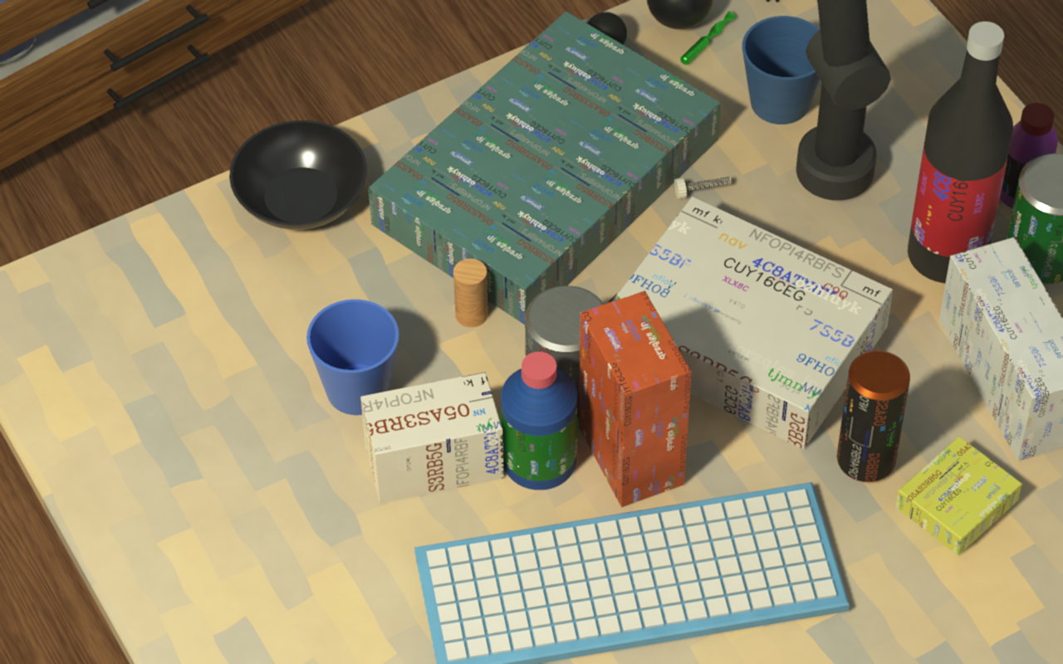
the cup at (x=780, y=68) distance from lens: 9 feet.
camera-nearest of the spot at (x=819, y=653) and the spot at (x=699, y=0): The spot at (x=819, y=653).
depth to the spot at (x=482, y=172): 9 feet.
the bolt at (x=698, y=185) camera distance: 9 feet.
